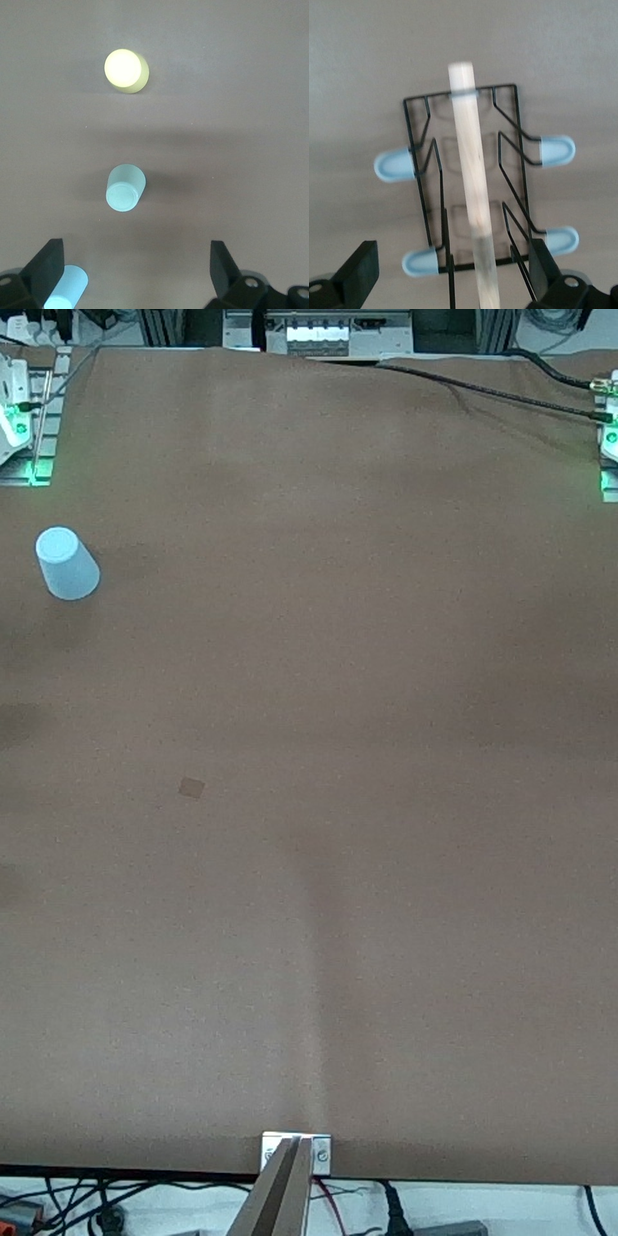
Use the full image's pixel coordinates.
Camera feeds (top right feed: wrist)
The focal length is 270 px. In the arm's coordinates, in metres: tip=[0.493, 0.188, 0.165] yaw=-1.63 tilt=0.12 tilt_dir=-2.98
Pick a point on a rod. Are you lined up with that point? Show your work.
Rod: at (475, 191)
Spot straight below the gripper: (459, 166)
Error right in the image ≈ 0.013 m
Error up in the image ≈ 0.034 m, after correcting for the viewing angle (in raw pixels, the point is below the landing spot)
Image right, in the arm's axes = (cos(yaw), sin(yaw)) = (cos(-1.63), sin(-1.63)) = (-0.059, -0.998)
Image up, in the arm's axes = (-sin(yaw), cos(yaw)) = (0.998, -0.059)
Move = error right * image right + error up * image up = 0.013 * (-0.059, -0.998) + 0.034 * (0.998, -0.059) = (0.033, -0.015) m
New position = tip + move = (0.493, 0.188) + (0.033, -0.015) = (0.526, 0.173) m
Distance to move = sqrt(0.033^2 + (-0.015)^2) = 0.036 m
Lined up (within 0.02 m)? 0.036 >= 0.02, so no
